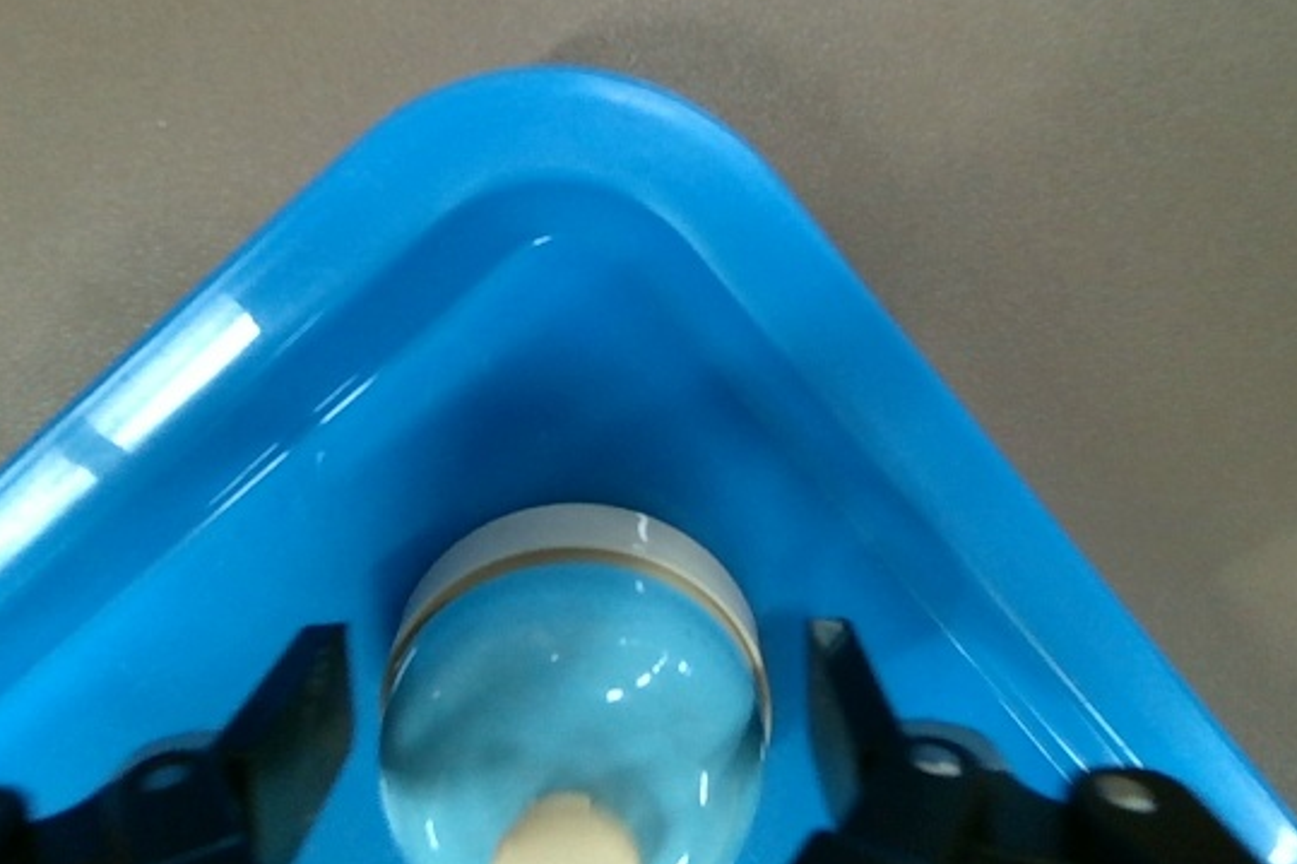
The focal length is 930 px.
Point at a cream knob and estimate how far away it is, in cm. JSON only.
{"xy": [566, 848], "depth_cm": 11.6}
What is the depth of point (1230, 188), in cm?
14.8
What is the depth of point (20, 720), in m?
0.16
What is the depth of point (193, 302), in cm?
11.2
